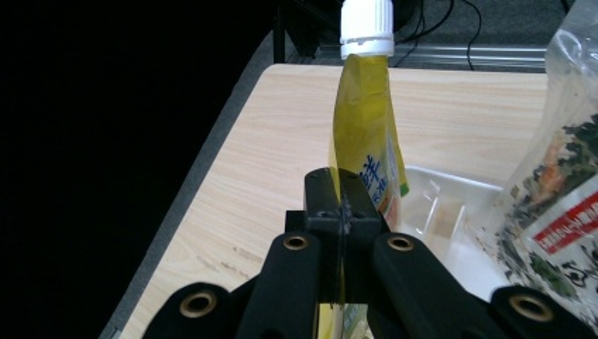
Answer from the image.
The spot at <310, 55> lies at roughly 143 cm from the camera.
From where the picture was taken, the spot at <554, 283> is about 20 cm away.
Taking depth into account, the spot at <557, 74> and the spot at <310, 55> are 139 cm apart.
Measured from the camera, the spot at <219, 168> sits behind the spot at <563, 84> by 36 cm.
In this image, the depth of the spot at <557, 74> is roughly 13 cm.
